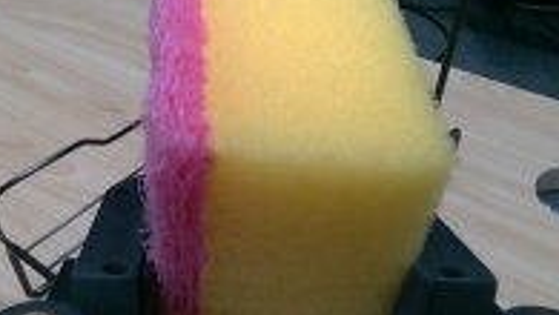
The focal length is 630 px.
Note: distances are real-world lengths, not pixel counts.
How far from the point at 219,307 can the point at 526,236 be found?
1.005 ft

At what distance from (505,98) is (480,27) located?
1484 millimetres

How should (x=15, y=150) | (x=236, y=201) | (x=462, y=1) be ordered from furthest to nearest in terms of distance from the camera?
(x=15, y=150)
(x=462, y=1)
(x=236, y=201)

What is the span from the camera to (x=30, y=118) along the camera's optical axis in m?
0.419

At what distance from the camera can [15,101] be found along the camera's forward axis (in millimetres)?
434

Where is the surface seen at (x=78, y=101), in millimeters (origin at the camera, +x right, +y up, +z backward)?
(-143, 40, -436)

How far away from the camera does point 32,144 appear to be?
39.9 centimetres

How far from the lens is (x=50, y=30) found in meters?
0.513

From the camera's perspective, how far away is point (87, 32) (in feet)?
1.677

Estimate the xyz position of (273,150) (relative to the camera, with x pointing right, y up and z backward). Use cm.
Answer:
(-0.1, 0.1, -6.1)

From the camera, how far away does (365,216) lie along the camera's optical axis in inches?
2.61

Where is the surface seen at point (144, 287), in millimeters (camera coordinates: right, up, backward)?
(-17, -16, -75)

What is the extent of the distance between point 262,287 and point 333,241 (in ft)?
0.033

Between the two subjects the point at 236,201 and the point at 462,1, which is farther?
the point at 462,1

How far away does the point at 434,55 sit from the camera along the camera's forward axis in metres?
1.741

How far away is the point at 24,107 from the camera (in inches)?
16.94

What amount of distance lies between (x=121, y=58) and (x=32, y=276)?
21.9 centimetres

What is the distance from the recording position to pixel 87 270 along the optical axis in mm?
73

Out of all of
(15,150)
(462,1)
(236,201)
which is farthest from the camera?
(15,150)

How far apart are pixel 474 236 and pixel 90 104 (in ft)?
0.872

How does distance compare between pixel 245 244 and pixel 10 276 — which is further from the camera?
pixel 10 276

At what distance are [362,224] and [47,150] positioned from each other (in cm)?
36.4
